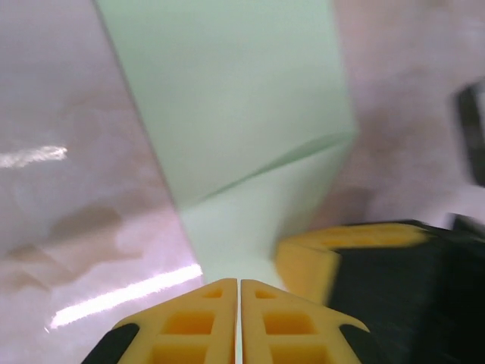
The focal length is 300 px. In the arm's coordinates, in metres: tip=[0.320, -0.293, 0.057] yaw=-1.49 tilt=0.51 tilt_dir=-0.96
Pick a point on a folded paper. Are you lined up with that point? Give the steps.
Folded paper: pixel (235, 99)
Spot straight below the gripper: (197, 244)
Offset right in the picture ≈ 0.017 m
Offset up in the picture ≈ 0.063 m
Picture right, in the arm's axes = (cos(yaw), sin(yaw)) = (cos(-1.49), sin(-1.49)) = (0.081, -0.997)
Picture up, in the arm's axes = (-sin(yaw), cos(yaw)) = (0.997, 0.081)
Move = offset right × picture right + offset up × picture up = 0.017 × (0.081, -0.997) + 0.063 × (0.997, 0.081) = (0.064, -0.012) m
New position = tip + move = (0.320, -0.293) + (0.064, -0.012) = (0.384, -0.305) m
Distance to move = √(0.064² + (-0.012)²) = 0.065 m
Lined up (within 0.02 m)? 0.065 ≥ 0.02, so no
